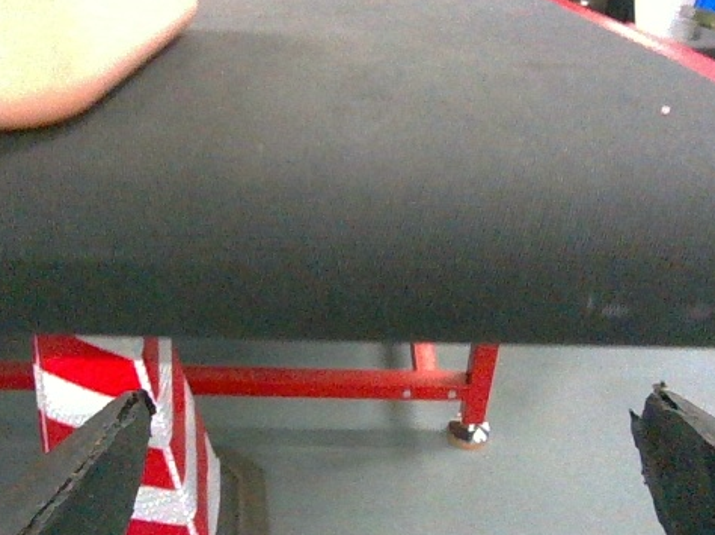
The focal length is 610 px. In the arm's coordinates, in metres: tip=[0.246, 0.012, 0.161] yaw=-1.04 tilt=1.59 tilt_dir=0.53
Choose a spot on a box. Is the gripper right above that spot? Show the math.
Box: pixel (11, 2)
Where the gripper would land: (380, 517)
Offset right in the picture ≈ -0.137 m
Offset up in the picture ≈ 0.176 m
Picture right, in the arm's axes = (cos(yaw), sin(yaw)) = (cos(-1.04), sin(-1.04)) = (0.506, -0.862)
Picture up, in the arm's axes = (-sin(yaw), cos(yaw)) = (0.862, 0.506)
Move = offset right · picture right + offset up · picture up = -0.137 · (0.506, -0.862) + 0.176 · (0.862, 0.506) = (0.082, 0.207) m
New position = tip + move = (0.246, 0.012) + (0.082, 0.207) = (0.328, 0.219) m
Distance to move = √(0.082² + 0.207²) = 0.223 m
Lined up (within 0.02 m)? 0.223 ≥ 0.02, so no
